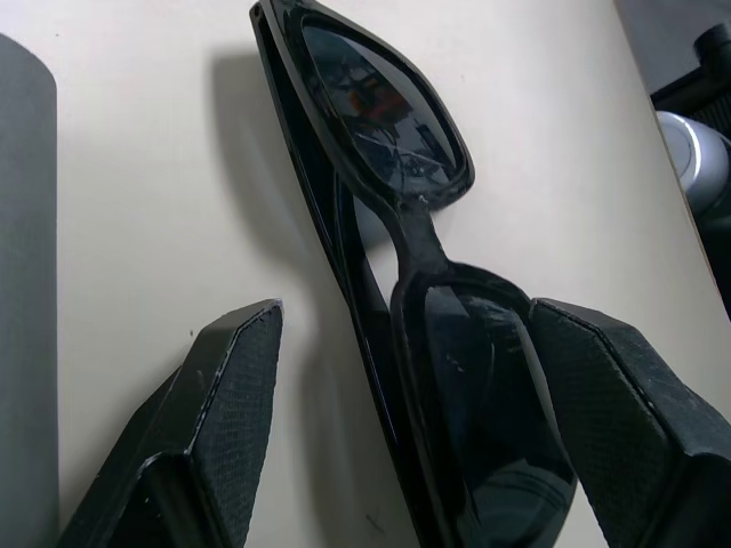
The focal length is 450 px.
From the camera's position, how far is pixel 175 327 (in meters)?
0.093

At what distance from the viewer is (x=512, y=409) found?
0.091m

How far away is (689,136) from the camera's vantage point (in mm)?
305

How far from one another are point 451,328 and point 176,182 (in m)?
0.071

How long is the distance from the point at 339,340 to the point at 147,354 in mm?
40

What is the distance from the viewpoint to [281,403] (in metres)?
0.094

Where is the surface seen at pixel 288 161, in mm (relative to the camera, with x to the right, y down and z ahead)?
(-19, -29, 115)

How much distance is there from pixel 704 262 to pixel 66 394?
0.577 feet

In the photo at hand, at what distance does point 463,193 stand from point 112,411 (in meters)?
0.093

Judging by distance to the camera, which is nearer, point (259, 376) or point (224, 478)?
point (224, 478)

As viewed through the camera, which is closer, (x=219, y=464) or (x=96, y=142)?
(x=219, y=464)

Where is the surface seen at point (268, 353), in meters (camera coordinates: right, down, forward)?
(-0.019, 0.015, 0.091)

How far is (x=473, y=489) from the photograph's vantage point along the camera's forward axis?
8.1cm

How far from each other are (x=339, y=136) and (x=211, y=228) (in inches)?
1.42

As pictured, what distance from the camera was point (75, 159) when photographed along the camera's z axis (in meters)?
0.097

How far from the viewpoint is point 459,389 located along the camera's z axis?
8.7 centimetres

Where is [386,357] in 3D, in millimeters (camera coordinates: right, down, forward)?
(5, 18, 98)

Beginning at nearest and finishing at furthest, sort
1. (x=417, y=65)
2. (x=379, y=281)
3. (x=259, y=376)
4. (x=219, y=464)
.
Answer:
1. (x=219, y=464)
2. (x=259, y=376)
3. (x=379, y=281)
4. (x=417, y=65)

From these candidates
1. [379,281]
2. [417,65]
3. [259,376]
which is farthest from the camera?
[417,65]

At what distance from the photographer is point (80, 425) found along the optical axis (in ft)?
0.264

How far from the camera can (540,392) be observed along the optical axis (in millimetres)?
98

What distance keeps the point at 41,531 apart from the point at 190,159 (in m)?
0.078

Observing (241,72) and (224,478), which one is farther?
(241,72)
